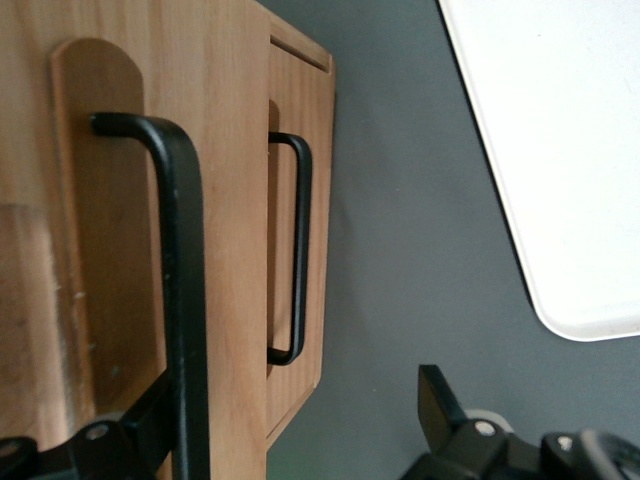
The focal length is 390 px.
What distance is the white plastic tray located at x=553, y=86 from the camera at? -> approximately 30.1 centimetres
